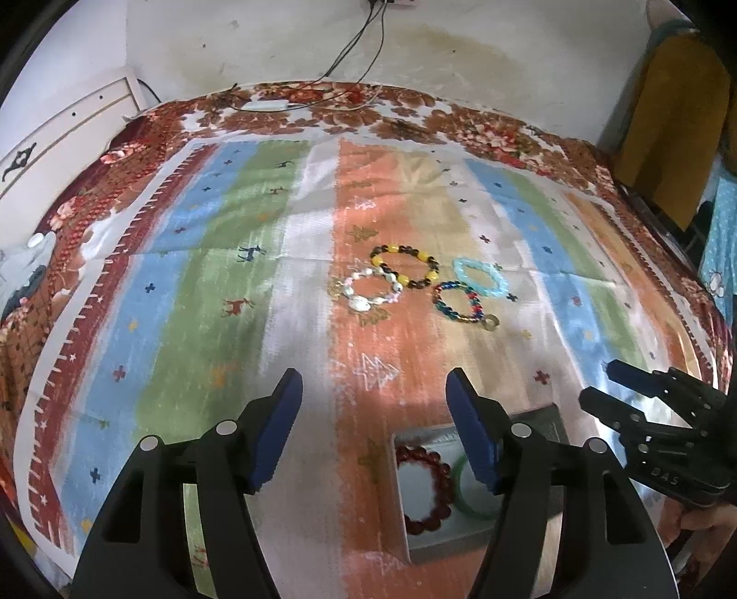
1. What's the as-the-crow-flies distance from pixel (507,368) to pixel (396,362) (cm)? Digits only.
12.6
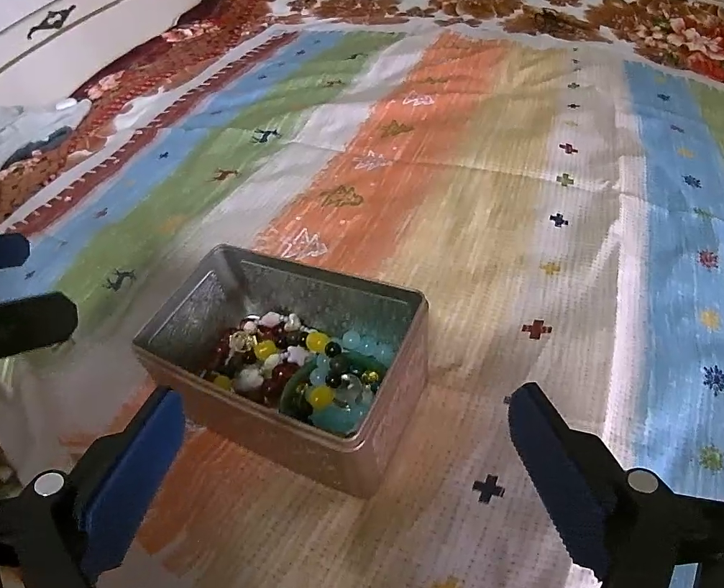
2. What's the as-the-crow-flies distance from pixel (341,509) to pixel (20,141) (cm)? Digits only.
80.9
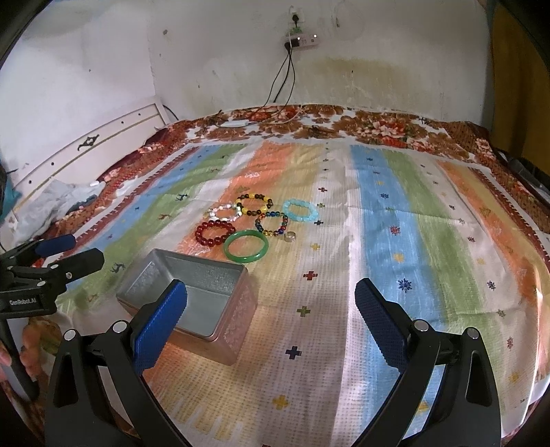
3. What's the as-the-crow-flies distance from pixel (319,240) to pixel (402,167) (cm)? Digits only.
42.0
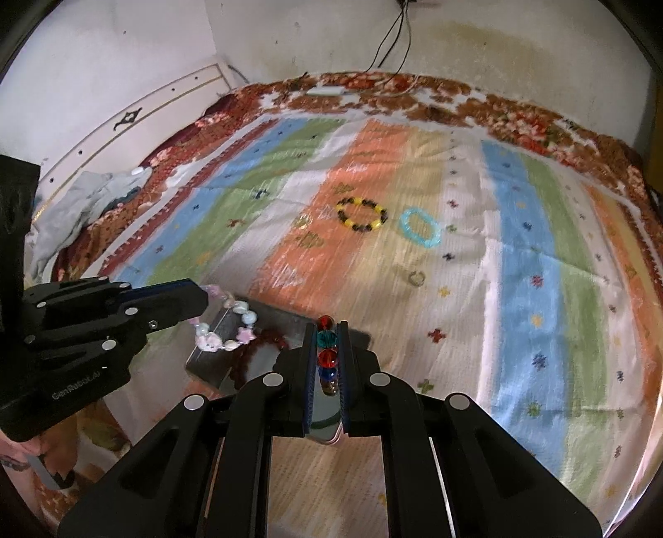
4. What's the as-the-crow-flies distance from pixel (479,212) to pixel (395,110) (cm)? Digits only.
52.3
